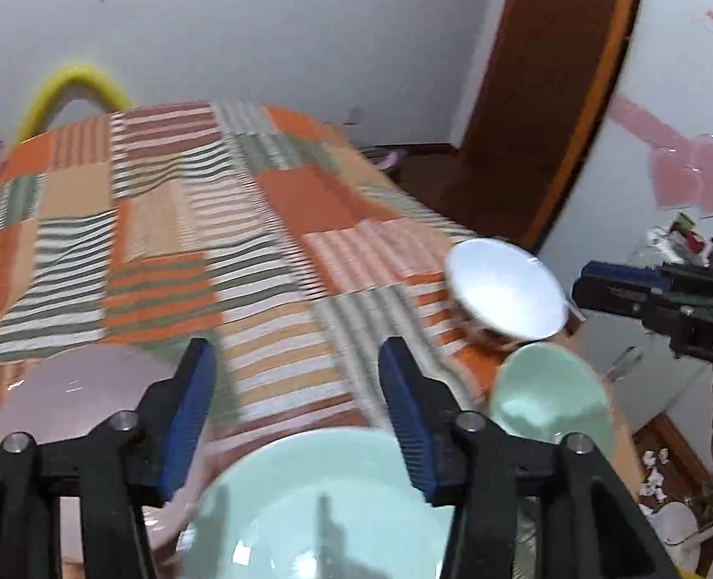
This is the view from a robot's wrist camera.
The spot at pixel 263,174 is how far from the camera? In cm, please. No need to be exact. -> 55 centimetres
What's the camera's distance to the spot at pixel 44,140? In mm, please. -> 495 millimetres
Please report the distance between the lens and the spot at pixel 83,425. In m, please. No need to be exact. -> 0.21 metres
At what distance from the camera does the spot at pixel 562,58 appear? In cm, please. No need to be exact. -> 152 centimetres
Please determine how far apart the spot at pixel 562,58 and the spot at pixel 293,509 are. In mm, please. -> 2155 millimetres
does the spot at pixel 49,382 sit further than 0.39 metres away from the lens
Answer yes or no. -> no
